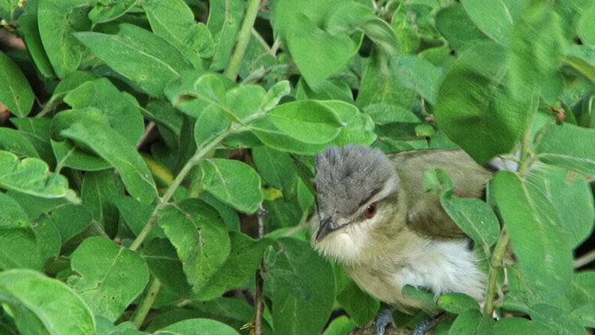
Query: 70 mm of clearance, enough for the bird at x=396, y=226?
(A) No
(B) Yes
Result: B
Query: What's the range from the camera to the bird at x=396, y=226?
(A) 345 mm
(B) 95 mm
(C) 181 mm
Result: A
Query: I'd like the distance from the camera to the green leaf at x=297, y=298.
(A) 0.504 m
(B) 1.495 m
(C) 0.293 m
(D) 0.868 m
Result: C
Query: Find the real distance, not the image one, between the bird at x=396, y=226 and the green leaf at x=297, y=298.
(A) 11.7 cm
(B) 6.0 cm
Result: B
